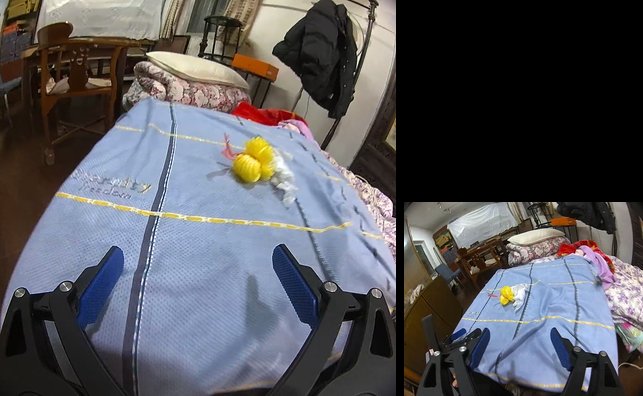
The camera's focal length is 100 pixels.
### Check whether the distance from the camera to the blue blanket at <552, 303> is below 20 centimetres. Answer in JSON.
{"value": false}

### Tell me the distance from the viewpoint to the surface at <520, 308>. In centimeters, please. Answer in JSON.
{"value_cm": 28.0}

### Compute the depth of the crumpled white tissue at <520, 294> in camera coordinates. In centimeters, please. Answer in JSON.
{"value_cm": 29.0}

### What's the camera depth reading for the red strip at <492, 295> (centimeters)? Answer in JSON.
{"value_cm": 38.1}

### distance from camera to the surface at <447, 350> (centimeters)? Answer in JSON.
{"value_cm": 12.8}

